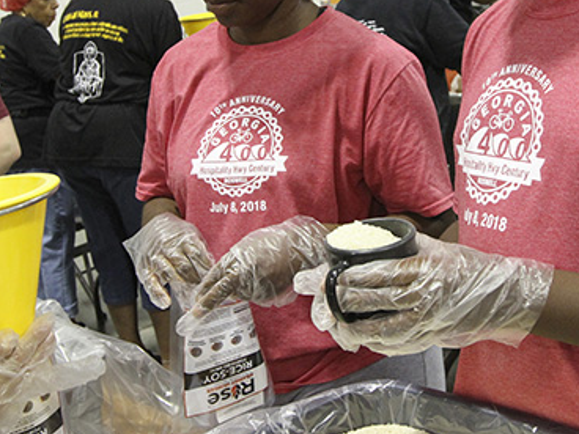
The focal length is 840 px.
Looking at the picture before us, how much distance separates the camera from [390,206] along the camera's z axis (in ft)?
4.65

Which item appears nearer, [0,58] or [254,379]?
[254,379]

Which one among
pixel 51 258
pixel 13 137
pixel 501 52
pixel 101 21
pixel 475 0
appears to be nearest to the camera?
pixel 501 52

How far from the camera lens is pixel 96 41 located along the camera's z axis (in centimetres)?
313

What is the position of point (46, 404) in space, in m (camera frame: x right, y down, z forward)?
(-0.32, 0.24, 1.15)

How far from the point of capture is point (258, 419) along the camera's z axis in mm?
1105

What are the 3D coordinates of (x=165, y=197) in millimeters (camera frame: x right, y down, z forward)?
(-237, -40, 1647)

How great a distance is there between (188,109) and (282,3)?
0.25m

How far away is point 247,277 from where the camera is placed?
1.23m

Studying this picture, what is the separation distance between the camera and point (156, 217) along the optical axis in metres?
1.51

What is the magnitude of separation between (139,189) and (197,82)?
282 millimetres

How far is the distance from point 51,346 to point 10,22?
295 centimetres

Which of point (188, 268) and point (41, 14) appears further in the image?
point (41, 14)

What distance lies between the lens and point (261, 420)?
1.11 metres

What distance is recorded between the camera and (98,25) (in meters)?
3.11

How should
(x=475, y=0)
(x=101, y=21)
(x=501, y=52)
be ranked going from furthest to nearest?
(x=475, y=0), (x=101, y=21), (x=501, y=52)

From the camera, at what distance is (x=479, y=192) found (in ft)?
3.27

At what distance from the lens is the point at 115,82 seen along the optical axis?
3.14 m

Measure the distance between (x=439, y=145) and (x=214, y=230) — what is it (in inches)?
16.1

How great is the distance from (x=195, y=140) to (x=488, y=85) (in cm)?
59

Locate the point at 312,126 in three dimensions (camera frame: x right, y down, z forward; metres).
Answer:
(0.04, -0.15, 1.38)

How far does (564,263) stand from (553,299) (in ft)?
0.26

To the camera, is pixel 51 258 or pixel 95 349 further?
pixel 51 258
